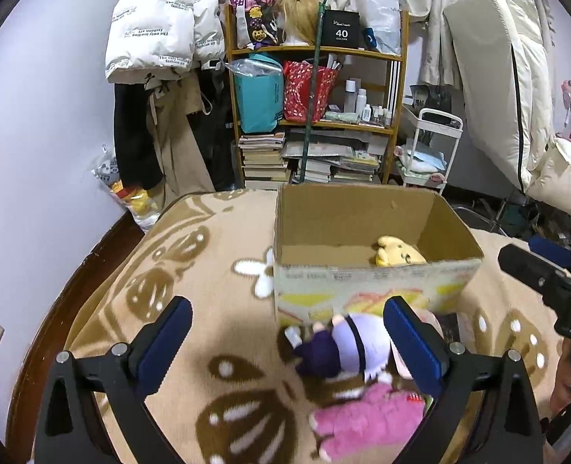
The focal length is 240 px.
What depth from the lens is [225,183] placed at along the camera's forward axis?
1.140 metres

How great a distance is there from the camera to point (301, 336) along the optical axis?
0.851 feet

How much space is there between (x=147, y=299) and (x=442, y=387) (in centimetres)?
36.5

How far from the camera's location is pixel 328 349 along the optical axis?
0.713ft

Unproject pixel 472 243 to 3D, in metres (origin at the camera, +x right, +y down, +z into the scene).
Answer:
(0.230, 0.015, 0.223)

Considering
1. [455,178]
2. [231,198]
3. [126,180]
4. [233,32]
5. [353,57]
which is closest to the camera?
[231,198]

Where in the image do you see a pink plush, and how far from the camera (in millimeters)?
(368,418), 156 millimeters

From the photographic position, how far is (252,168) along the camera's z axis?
1.037 metres

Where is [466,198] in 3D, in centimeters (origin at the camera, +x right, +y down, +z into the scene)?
(115.9, -21.2, 117.2)

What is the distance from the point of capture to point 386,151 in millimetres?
938

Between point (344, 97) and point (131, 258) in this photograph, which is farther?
point (344, 97)

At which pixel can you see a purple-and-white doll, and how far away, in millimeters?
[345,349], 210 millimeters

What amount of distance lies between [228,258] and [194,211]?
0.595 ft

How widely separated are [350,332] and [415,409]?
0.358 ft

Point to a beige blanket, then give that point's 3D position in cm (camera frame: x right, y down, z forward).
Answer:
(223, 288), at (-8.6, 7.8, 31.3)

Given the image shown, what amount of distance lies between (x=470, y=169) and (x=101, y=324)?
171.1cm

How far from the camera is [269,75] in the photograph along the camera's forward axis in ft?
2.372

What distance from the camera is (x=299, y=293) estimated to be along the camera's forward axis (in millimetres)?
221

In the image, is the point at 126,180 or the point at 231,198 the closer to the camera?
the point at 231,198

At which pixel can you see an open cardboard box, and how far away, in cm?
(368,219), 33.6 cm

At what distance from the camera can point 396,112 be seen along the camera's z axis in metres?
0.783
